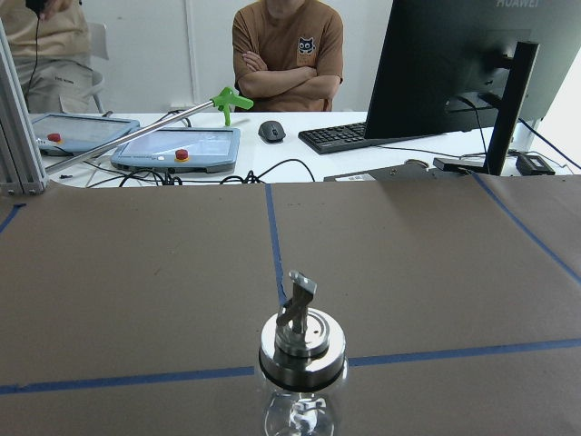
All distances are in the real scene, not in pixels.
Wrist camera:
Q1. Please determine how far apart pixel (85, 198) and pixel (480, 381) are.
A1. ~631 mm

Q2. depth from camera for pixel (85, 198)
A2. ~698 mm

Q3. How far away does pixel (61, 30) sit from the point where this was shot?
A3. ~1531 mm

Q4. What's the depth of pixel (480, 381) in this frame?
A4. ~424 mm

